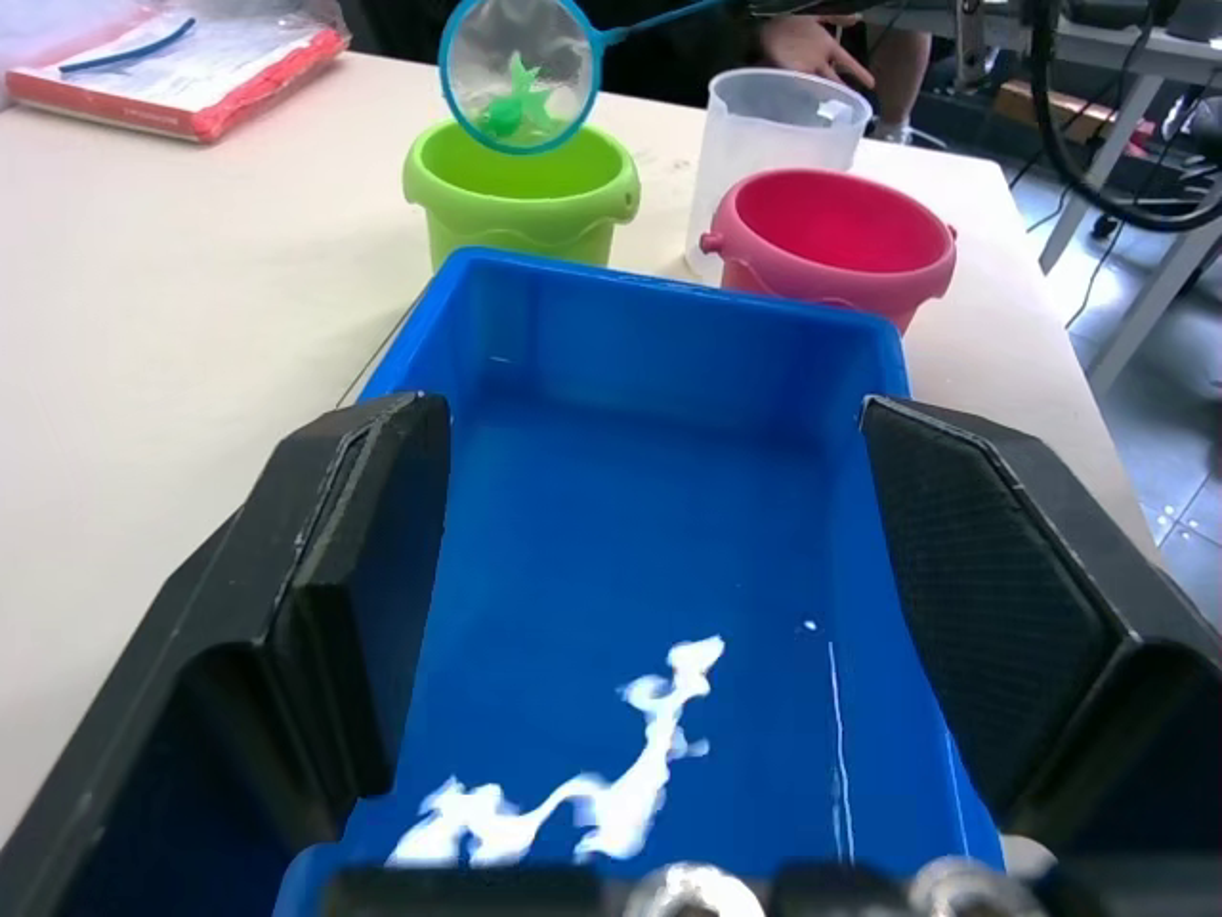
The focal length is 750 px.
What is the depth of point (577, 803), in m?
0.22
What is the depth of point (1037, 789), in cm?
6.5
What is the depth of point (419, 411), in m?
0.08
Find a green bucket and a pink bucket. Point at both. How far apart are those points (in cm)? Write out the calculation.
Green bucket: pixel (558, 201), depth: about 31.2 cm
Pink bucket: pixel (787, 209), depth: about 37.7 cm
Offset across the image: about 11.2 cm
Depth offset = 37.7 - 31.2 = 6.5 cm
Straight-line distance = sqrt(offset across the image^2 + depth offset^2) = sqrt(11.2^2 + 6.5^2) = 12.9 cm
